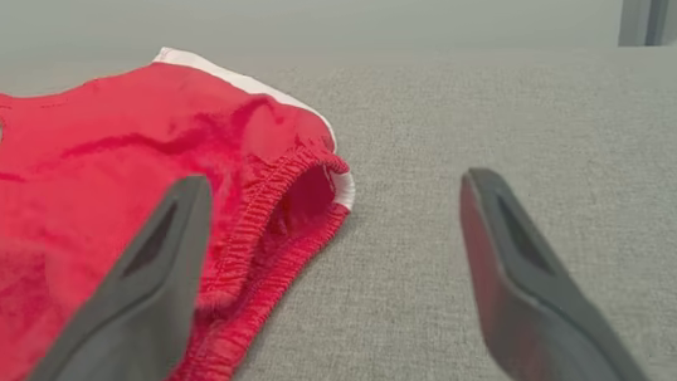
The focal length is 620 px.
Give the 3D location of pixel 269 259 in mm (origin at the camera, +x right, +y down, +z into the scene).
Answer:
(-28, 28, 262)

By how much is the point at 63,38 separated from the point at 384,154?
0.688 m

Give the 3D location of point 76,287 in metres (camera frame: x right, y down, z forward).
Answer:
(-0.087, 0.032, 0.208)

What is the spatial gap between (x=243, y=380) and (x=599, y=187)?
0.183 meters

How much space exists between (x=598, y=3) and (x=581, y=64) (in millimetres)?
336

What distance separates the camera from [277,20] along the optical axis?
77.7 centimetres

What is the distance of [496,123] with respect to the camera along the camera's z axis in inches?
13.77

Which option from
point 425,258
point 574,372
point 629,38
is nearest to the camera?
point 574,372

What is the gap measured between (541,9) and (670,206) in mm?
490

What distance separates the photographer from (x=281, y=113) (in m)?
0.317

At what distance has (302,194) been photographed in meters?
0.272

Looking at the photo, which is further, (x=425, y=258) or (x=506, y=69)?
(x=506, y=69)

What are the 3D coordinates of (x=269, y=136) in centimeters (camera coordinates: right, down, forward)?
(-3.3, -2.6, 29.5)

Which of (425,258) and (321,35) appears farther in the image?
(321,35)

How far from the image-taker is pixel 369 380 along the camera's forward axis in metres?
0.226

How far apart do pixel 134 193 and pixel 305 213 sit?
99 millimetres

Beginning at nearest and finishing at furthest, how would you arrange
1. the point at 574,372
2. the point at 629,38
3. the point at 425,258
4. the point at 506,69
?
the point at 574,372
the point at 425,258
the point at 506,69
the point at 629,38

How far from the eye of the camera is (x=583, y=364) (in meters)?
0.074

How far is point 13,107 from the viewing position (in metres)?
0.408

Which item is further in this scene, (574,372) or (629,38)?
(629,38)

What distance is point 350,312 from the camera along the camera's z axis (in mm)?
249

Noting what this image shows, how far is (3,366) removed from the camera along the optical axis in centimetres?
23.0

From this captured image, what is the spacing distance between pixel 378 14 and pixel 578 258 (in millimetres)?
548
